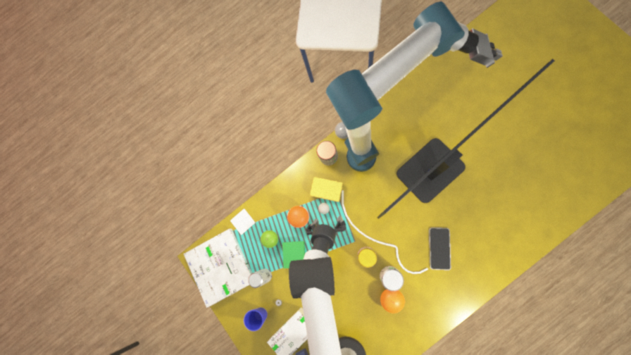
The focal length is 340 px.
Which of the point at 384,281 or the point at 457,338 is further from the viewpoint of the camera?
the point at 457,338

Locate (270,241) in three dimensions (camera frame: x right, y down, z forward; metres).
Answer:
(-0.168, 0.243, 1.280)

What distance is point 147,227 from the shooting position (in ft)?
7.403

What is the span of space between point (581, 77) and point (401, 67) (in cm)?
98.5

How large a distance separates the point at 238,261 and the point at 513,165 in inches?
43.42

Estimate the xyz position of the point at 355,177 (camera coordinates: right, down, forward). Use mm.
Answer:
(160, 1, 1340)

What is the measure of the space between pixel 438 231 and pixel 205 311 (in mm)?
1564

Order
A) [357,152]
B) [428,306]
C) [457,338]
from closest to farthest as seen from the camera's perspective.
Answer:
[357,152] < [428,306] < [457,338]

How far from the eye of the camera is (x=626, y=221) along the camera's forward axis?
1.904 m

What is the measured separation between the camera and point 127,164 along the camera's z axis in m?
2.351

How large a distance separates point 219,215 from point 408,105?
1412mm

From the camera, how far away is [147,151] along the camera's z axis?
2.347 m

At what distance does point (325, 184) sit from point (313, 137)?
943mm

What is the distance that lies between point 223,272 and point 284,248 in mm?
254

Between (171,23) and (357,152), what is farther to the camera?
(171,23)

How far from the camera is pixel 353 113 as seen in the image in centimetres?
69.7

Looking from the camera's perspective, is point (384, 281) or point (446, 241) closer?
point (384, 281)

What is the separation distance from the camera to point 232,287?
4.281 ft

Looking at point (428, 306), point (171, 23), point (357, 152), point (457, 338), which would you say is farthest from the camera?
point (171, 23)

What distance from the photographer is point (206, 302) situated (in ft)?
4.291

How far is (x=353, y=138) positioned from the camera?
0.941m

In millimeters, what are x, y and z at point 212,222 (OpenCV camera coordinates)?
(-669, 290, 2207)

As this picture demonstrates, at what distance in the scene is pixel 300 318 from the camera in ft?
3.999
